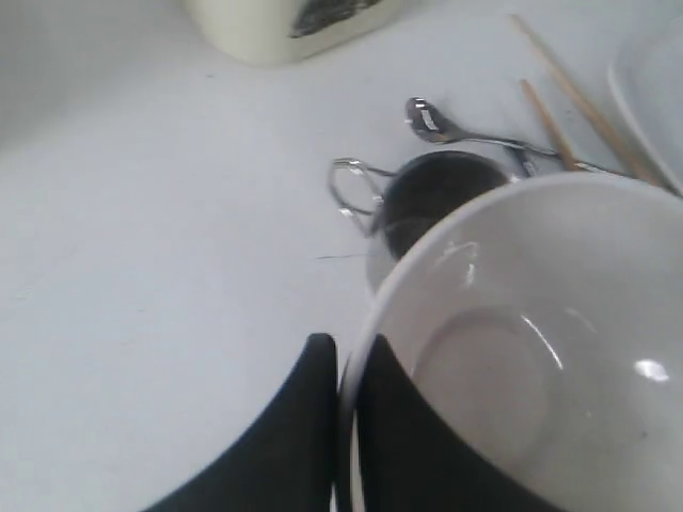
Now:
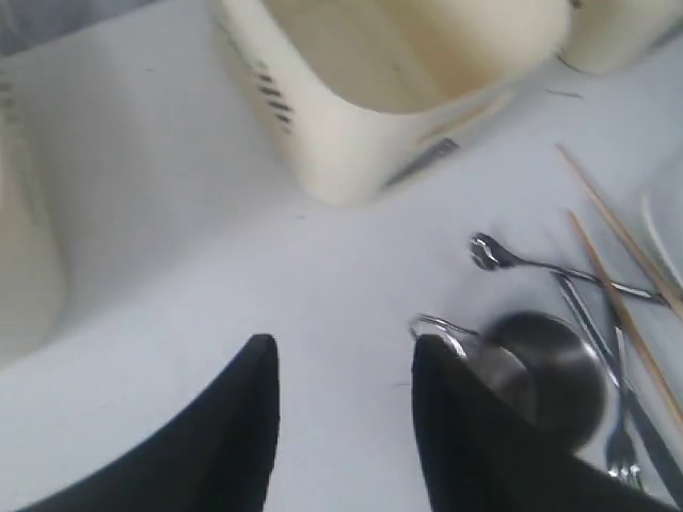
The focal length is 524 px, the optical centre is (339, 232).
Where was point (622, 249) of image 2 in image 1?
[589, 127]
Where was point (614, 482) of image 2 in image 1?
on the gripper
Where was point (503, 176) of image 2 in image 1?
[454, 48]
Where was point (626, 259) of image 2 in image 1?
[594, 138]
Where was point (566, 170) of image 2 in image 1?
[528, 45]
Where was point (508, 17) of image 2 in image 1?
out of view
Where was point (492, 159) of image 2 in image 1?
[443, 30]
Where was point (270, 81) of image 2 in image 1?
out of view
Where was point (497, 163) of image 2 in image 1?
[448, 34]
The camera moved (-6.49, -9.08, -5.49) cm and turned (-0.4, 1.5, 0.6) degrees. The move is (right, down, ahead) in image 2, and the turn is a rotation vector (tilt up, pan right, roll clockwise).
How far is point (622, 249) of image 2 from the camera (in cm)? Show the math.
Same point in image 1: (589, 127)
Lens distortion: small
Corrected for the turn = (589, 127) rotated by (0.4, -1.5, -0.6) degrees = (572, 122)
Disparity in y = 122 − 249 = -127 px
Pixels from centre = 122 − 232 = -110 px
Depth = (focal length × move down − pixels from centre × move ahead) ÷ disparity = (524 × (-9.08) − (-110) × (-5.49)) ÷ (-127) = (-4757.92 − 603.9) ÷ (-127) = -5361.82 ÷ (-127) = 42.2 cm
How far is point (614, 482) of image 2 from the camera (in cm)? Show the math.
Same point in image 1: it moves with the camera, so can't triangulate
Depth by eye ≈ 6.4 cm
